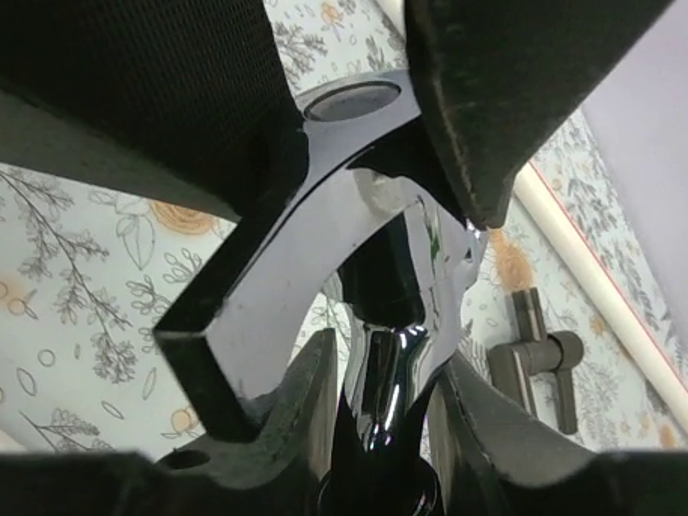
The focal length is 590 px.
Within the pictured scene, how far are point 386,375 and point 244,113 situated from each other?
0.167 ft

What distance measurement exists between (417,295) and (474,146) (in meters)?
0.04

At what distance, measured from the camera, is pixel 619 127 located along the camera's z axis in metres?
0.59

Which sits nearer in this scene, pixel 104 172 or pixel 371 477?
pixel 104 172

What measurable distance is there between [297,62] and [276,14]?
3.2 cm

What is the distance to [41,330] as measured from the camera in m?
0.24

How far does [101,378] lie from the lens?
24.9 cm

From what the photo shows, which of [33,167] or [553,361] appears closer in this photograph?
[33,167]

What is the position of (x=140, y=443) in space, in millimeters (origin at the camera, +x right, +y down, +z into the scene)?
(-85, 78, 250)

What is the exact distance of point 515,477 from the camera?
6.0cm

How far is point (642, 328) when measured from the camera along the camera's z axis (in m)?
0.51

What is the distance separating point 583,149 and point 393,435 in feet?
1.81

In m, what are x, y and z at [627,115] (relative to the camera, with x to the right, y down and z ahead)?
(0.288, -0.146, 0.582)

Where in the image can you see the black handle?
[250, 307]

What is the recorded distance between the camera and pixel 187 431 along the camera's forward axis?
263mm

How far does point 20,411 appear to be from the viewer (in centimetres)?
22.8

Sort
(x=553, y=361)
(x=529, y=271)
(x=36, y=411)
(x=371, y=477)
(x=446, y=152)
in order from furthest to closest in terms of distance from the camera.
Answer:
(x=529, y=271)
(x=553, y=361)
(x=36, y=411)
(x=371, y=477)
(x=446, y=152)

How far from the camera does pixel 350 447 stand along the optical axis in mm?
105
